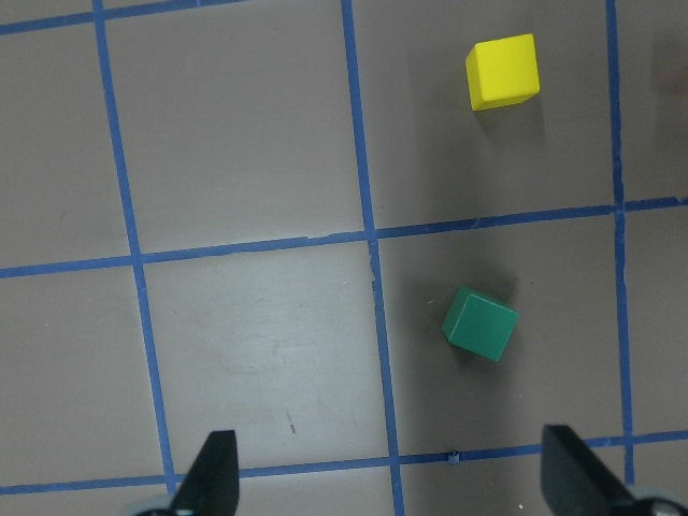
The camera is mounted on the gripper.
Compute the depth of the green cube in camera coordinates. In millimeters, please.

451

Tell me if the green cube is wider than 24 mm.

Yes.

